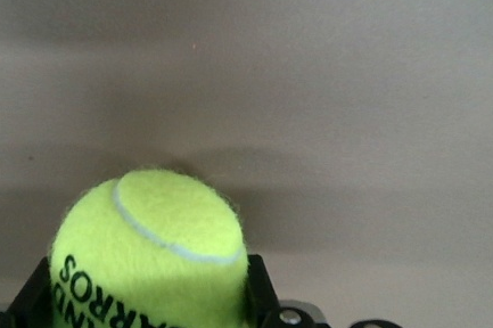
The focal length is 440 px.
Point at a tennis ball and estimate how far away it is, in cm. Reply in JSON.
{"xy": [149, 254], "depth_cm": 12.1}
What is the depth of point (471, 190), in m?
0.168
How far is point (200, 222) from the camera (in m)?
0.131
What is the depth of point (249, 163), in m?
0.168
